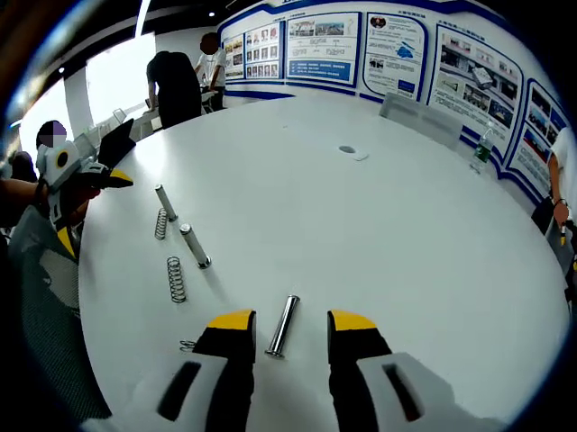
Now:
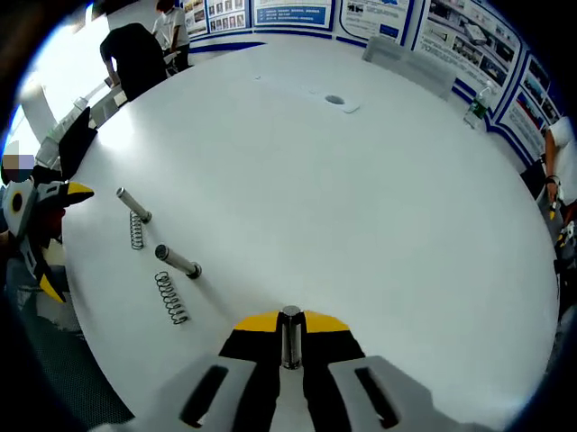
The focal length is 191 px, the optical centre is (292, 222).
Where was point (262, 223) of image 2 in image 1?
[272, 235]
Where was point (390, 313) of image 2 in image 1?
[382, 324]
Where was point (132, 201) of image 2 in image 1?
[166, 198]
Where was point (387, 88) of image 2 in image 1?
[397, 141]
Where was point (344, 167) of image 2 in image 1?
[348, 201]
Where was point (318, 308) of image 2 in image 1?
[311, 309]
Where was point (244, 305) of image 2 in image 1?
[244, 297]
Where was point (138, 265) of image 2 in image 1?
[155, 251]
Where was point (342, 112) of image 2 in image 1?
[352, 159]
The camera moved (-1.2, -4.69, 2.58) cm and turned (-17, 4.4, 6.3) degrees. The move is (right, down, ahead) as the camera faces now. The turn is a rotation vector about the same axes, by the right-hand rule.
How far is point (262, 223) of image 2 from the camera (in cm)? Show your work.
Same point in image 1: (272, 235)
Lens distortion: small
Corrected for the turn = (272, 235) rotated by (17, -4.4, -6.3) degrees = (255, 181)
Disparity in y = 181 - 223 = -42 px
Pixels from centre = 181 - 222 = -41 px
Depth = (focal length · move down - pixels from centre · move ahead) / disparity = (191 · (-4.69) - (-41) · 2.58) / (-42) = (-895.79 - (-105.78)) / (-42) = -790.01 / (-42) = 18.8 cm
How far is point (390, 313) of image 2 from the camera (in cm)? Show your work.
Same point in image 1: (382, 324)
Lens distortion: too large to triangulate
Estimated depth ≈ 14.6 cm
